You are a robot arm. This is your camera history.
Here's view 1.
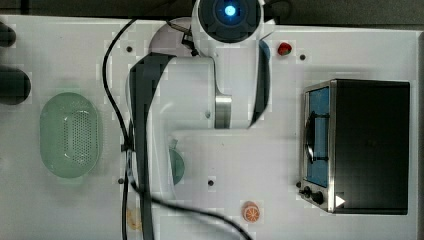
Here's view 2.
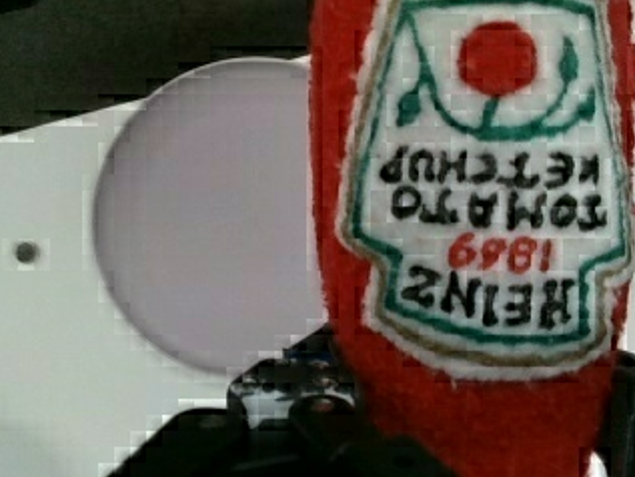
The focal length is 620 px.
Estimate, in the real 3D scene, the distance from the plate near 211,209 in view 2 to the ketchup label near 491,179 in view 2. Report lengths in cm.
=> 37.2cm.
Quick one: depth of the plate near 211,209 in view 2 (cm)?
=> 46.4cm.
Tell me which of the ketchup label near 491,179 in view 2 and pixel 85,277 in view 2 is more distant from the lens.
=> Pixel 85,277 in view 2.
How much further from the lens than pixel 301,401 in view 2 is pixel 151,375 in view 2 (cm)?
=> 37.0cm.
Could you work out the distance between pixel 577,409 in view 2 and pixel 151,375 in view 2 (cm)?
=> 40.9cm.
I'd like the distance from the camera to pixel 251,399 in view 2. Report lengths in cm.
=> 11.3cm.
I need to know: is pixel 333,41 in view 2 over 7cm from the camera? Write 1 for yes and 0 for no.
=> 1
